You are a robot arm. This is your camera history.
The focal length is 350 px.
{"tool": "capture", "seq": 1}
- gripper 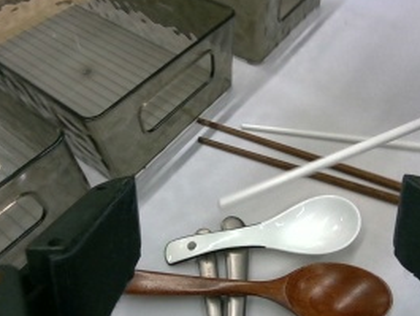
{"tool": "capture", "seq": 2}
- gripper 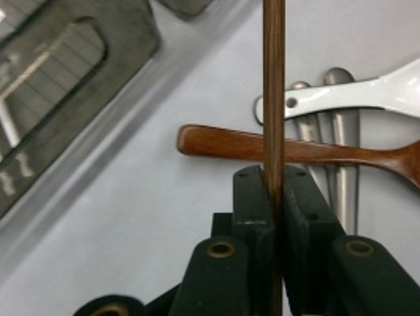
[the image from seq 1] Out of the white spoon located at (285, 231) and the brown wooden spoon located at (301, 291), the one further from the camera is the white spoon.
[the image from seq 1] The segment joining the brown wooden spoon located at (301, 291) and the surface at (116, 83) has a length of ten inches.
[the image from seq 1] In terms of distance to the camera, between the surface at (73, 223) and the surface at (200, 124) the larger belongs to the surface at (200, 124).
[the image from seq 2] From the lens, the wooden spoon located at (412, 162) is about six inches away.
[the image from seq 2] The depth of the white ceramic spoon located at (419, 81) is seven inches.
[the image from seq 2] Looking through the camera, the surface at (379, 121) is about seven inches away.
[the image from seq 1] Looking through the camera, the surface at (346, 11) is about sixteen inches away.
